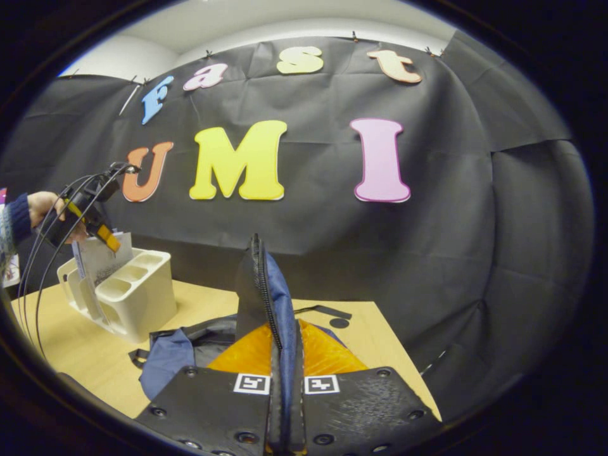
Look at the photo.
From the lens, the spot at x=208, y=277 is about 672 millimetres away.
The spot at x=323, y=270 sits 628 millimetres from the camera.
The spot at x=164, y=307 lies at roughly 401 millimetres from the camera.
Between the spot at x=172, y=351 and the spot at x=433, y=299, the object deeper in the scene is the spot at x=433, y=299.
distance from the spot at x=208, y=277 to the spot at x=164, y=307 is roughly 272 millimetres
